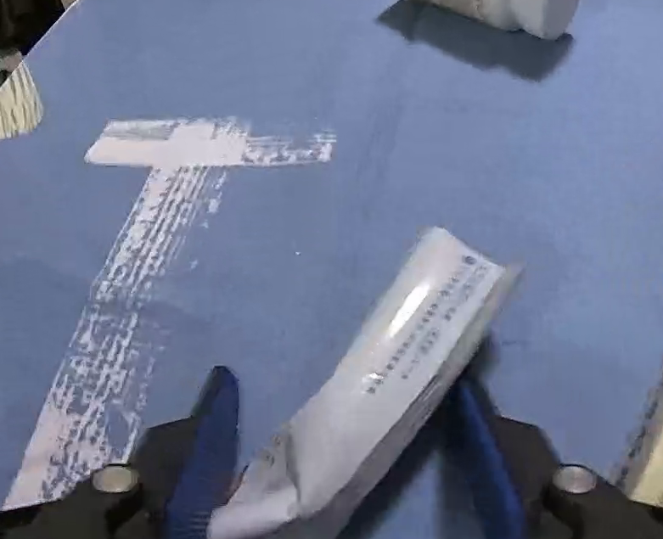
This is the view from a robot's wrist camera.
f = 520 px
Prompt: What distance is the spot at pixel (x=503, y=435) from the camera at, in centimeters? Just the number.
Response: 9.1

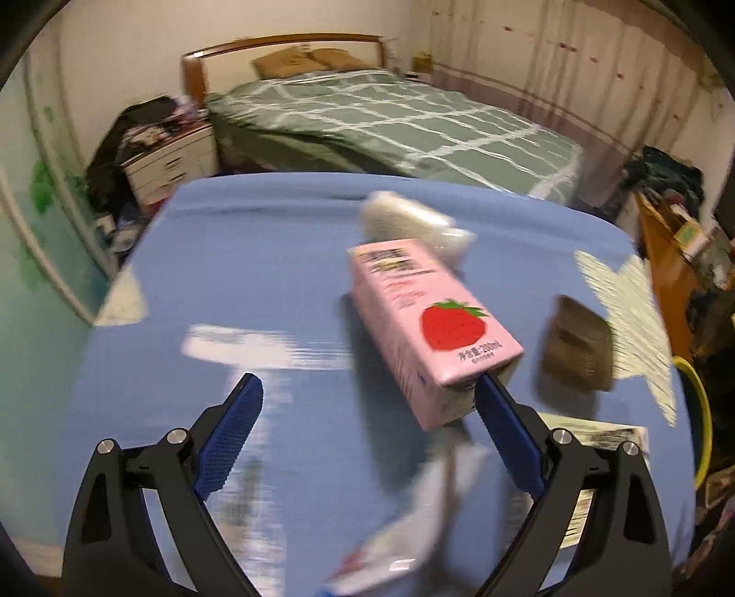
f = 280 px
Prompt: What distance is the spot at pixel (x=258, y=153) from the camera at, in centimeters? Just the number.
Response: 113.3

